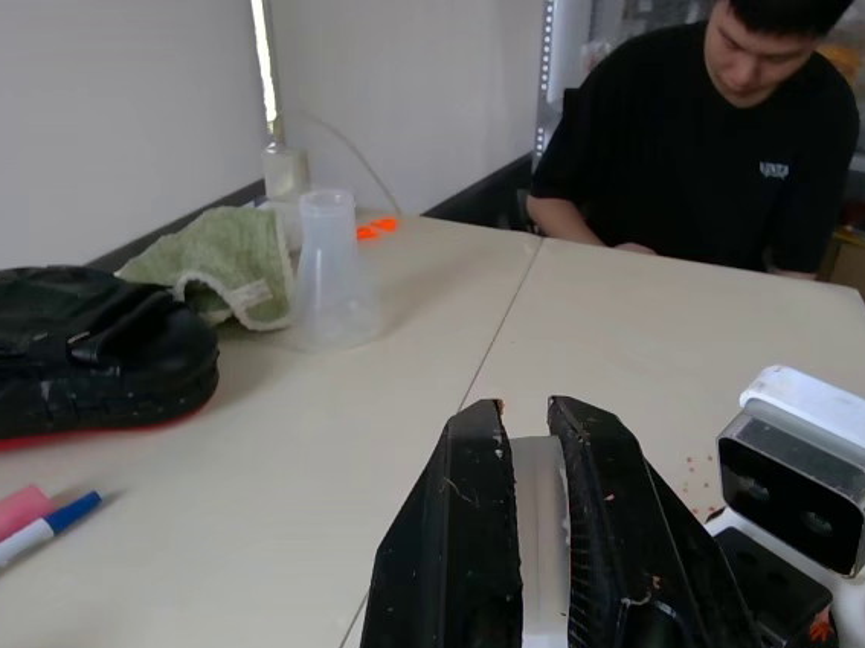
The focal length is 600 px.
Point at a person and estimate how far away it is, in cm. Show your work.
Location: (713, 137)
Endpoints: (564, 98), (856, 144)
Size in the image = sqrt((856 - 564)**2 + (144 - 98)**2) = 296 px
Real size ~ 47.1 cm
Distance from the camera = focal length * real size / size in the image = 600 * 47.1 / 296 = 95.5 cm
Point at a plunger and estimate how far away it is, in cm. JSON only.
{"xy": [540, 505], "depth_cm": 8.1}
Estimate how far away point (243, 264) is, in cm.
58.1
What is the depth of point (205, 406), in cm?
47.5
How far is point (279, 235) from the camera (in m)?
0.62
